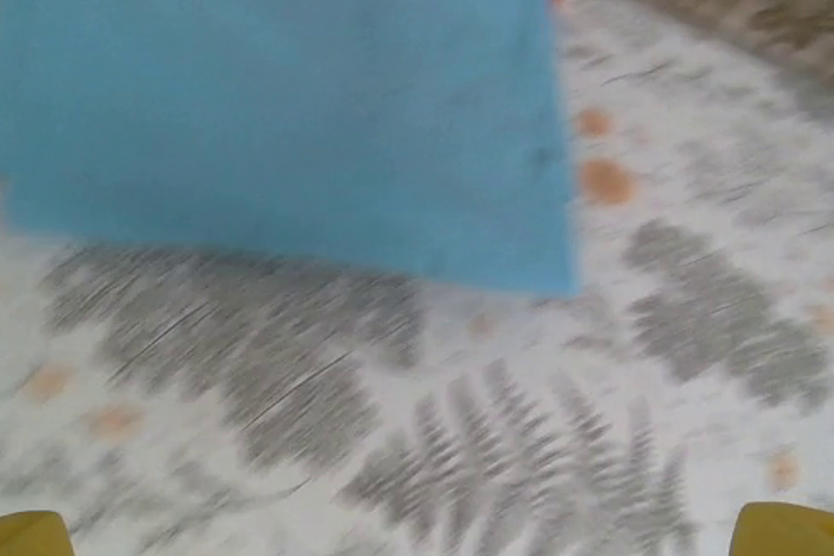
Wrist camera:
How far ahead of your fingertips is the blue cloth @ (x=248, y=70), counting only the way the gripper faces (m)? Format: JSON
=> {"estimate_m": 0.221}
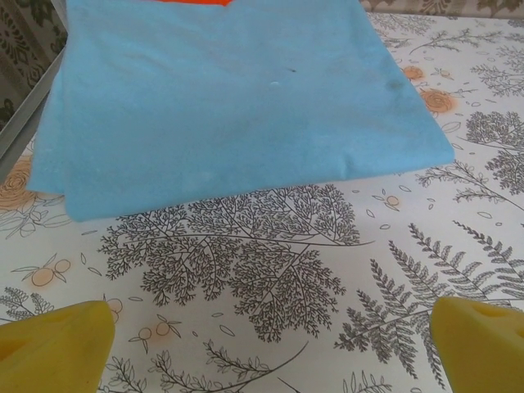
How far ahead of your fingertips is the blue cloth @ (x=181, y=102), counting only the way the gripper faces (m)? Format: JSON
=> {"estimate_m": 0.142}
